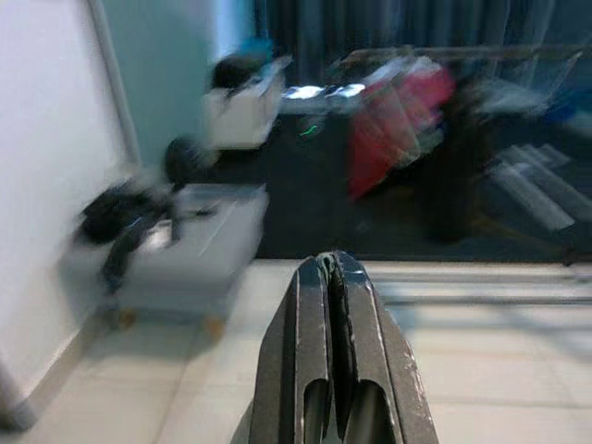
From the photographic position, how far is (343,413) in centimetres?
7.4

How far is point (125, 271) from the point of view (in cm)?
95.7

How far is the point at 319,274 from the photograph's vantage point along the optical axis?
0.09 meters

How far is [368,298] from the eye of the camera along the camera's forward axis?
0.08m

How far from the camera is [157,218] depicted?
107.6 centimetres

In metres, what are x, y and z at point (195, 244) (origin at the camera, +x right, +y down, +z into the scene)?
(-0.276, 0.069, 1.009)

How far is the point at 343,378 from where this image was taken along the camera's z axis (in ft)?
0.23

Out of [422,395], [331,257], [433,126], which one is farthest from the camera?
[433,126]

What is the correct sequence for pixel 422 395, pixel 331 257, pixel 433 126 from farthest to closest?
pixel 433 126, pixel 331 257, pixel 422 395

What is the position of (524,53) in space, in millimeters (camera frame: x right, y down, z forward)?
(547, -398, 889)

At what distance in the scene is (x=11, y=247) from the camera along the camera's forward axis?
33.96 inches

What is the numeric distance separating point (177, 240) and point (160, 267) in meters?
0.10

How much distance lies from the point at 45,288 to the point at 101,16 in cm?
83.5

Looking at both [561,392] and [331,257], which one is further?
[561,392]

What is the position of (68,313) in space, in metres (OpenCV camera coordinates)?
(-0.642, 0.265, 1.041)

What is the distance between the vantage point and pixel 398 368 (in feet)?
0.23

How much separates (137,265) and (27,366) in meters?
0.35

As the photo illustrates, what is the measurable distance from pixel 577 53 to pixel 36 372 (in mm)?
1538

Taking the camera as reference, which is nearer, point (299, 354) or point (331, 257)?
point (299, 354)

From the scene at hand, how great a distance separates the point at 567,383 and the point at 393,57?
95.8 cm

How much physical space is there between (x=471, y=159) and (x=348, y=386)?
2.986ft

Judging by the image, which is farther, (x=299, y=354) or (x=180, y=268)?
(x=180, y=268)

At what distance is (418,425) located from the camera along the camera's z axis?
6.3 centimetres
